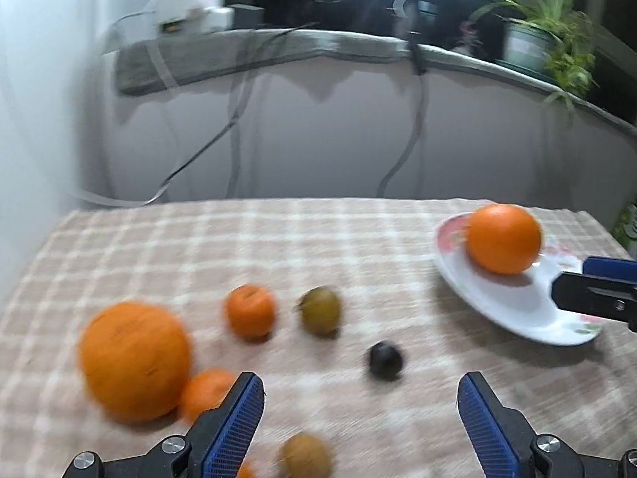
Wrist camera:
Which arrow key, right or left, moves a cursor on this image from the greenish fruit @ column 322, row 310 toward the potted plant? Right
If the potted plant were moved to exactly where the brown kiwi is, would it look bigger in the photo? Yes
If the gripper traveled in a straight line from the camera to each object, which trip would be shorter, the greenish fruit @ column 322, row 310 or the potted plant? The greenish fruit
Should a rope on the potted plant be pulled leftwards to centre it in the frame? Yes
